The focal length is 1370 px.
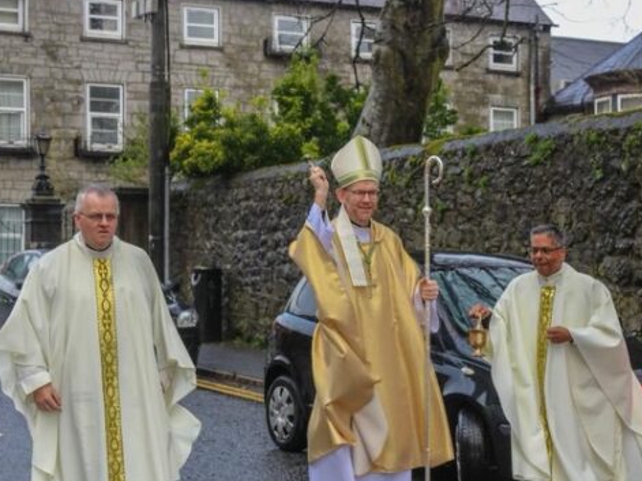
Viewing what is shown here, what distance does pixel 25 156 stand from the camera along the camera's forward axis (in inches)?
1577

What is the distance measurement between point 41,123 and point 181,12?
540 cm

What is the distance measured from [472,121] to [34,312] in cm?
3972

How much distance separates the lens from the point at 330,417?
699 cm

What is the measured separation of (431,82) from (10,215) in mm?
23872

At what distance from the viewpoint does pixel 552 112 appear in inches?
1742

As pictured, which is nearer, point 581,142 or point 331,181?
point 581,142

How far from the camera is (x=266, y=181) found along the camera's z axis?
20.2m

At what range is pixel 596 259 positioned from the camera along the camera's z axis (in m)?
13.3

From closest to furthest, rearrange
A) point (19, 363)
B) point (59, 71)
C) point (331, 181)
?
1. point (19, 363)
2. point (331, 181)
3. point (59, 71)

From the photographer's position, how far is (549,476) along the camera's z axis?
6667 mm

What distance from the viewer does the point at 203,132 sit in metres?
22.1

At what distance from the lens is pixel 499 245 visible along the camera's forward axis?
48.8 feet

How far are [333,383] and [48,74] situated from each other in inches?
1377

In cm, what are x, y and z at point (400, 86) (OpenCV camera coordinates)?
(103, -199, 1784)

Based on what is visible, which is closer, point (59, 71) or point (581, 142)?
point (581, 142)

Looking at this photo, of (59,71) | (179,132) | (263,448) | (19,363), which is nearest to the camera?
(19,363)

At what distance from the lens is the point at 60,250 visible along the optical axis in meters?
6.36

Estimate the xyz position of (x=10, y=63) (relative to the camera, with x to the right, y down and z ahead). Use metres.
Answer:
(-8.92, -5.09, 40.27)

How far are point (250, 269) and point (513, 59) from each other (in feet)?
89.3

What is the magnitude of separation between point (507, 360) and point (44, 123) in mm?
35028

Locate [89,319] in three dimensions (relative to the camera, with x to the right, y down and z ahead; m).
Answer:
(-1.05, 0.36, 6.29)

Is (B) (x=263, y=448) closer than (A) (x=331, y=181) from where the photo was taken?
Yes
